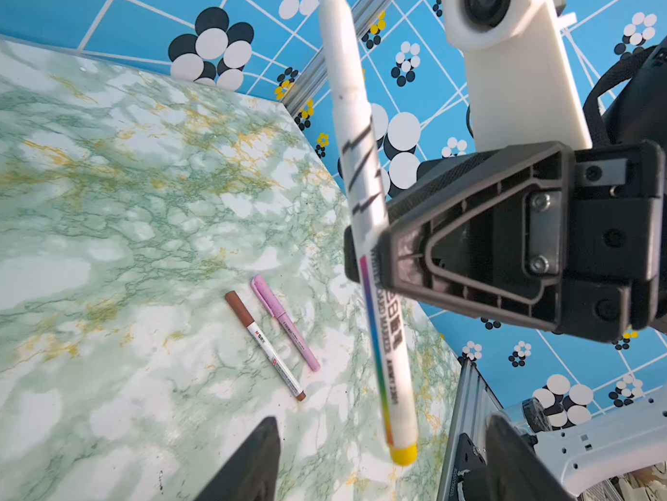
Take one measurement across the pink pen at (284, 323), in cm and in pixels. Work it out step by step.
True size ≈ 13.4 cm
Edges: (254, 278), (316, 371)
Size in the image = √((316 − 254)² + (371 − 278)²) = 112 px
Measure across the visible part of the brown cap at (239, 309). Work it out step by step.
True size ≈ 4.2 cm
Edges: (228, 292), (250, 324)
Size in the image = √((250 − 228)² + (324 − 292)²) = 39 px
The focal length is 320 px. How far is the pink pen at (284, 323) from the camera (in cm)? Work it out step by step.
Depth = focal length × true size / size in the image = 320 × 13.4 / 112 = 38.3 cm
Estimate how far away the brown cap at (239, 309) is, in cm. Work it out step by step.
Depth = focal length × true size / size in the image = 320 × 4.2 / 39 = 34.5 cm
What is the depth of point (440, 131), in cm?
70.5
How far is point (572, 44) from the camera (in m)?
0.59
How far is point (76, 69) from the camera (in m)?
0.37
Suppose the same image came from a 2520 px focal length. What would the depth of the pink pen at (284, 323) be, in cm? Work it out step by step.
Depth = focal length × true size / size in the image = 2520 × 13.4 / 112 = 301.5 cm
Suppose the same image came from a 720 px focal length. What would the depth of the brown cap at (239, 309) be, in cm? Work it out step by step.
Depth = focal length × true size / size in the image = 720 × 4.2 / 39 = 77.5 cm
